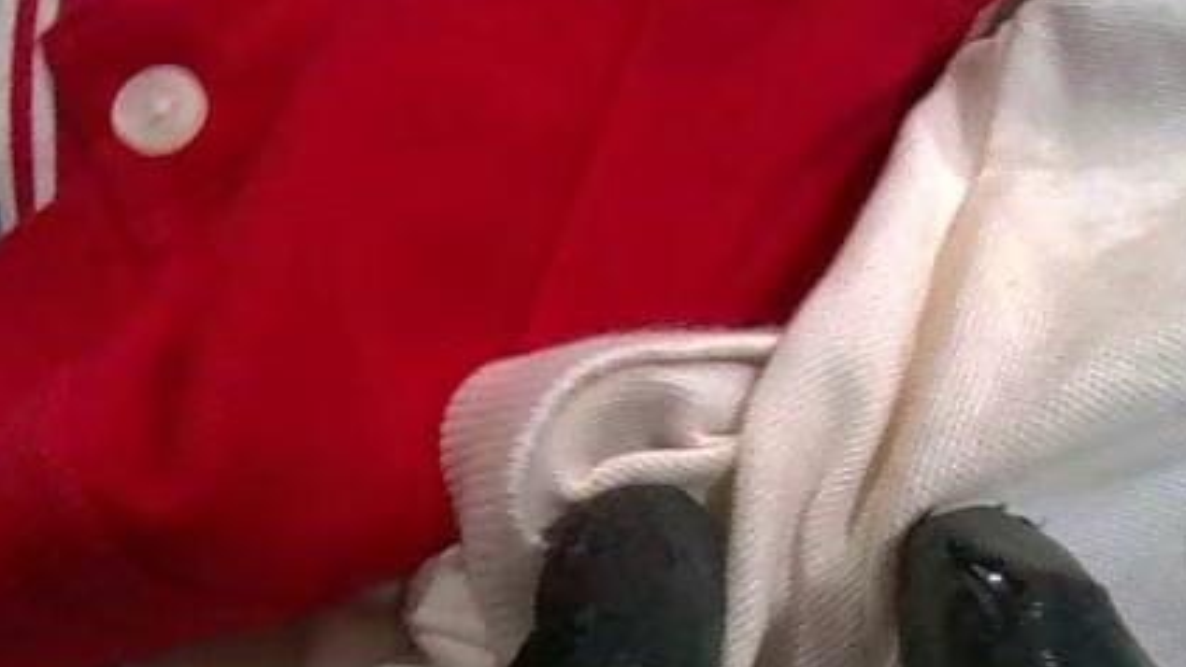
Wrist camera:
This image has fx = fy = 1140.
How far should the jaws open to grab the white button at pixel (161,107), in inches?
0.5

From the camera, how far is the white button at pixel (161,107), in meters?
0.133

